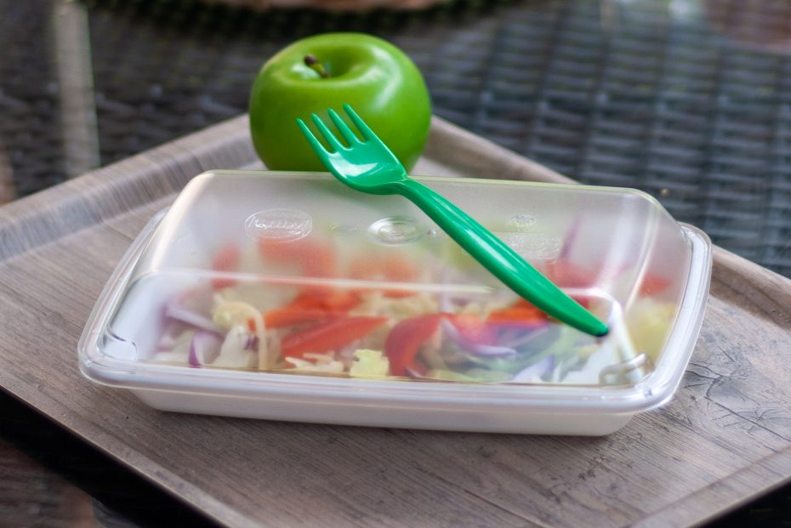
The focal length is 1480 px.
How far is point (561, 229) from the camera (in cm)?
58.0
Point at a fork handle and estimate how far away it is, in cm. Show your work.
Position in the image: (500, 258)
Edges: (400, 181), (604, 334)
Span in the image = sqrt((604 - 400)^2 + (334 - 181)^2) = 255 px
True span: about 9.4 cm
Depth = focal length * true span / span in the image = 1480 * 9.4 / 255 = 54.6 cm
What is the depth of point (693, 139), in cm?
78.2
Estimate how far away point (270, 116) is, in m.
0.679
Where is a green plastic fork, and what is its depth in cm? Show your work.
Position in the image: (455, 222)
Edges: (297, 120), (603, 334)
Span in the image = sqrt((603 - 297)^2 + (334 - 120)^2) = 373 px
True span: about 14.5 cm
Depth = focal length * true span / span in the image = 1480 * 14.5 / 373 = 57.5 cm
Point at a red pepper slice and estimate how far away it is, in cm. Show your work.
Position in the image: (329, 335)
Edges: (281, 349), (386, 319)
Span in the image = sqrt((386 - 281)^2 + (349 - 319)^2) = 109 px
True span: about 4.0 cm
Depth = focal length * true span / span in the image = 1480 * 4.0 / 109 = 54.3 cm
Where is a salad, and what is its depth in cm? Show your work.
Position in the image: (392, 322)
Edges: (167, 309), (664, 335)
Span in the image = sqrt((664 - 167)^2 + (335 - 309)^2) = 498 px
True span: about 18.1 cm
Depth = focal length * true span / span in the image = 1480 * 18.1 / 498 = 53.8 cm
